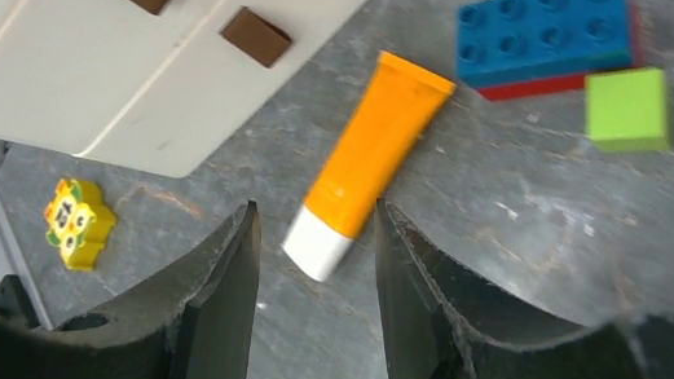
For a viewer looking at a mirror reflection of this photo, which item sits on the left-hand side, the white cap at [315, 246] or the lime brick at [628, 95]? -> the lime brick
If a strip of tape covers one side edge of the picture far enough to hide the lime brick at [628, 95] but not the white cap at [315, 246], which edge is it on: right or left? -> right
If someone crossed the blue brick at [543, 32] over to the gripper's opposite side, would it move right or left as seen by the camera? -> left
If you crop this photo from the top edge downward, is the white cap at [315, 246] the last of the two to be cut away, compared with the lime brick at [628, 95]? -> yes
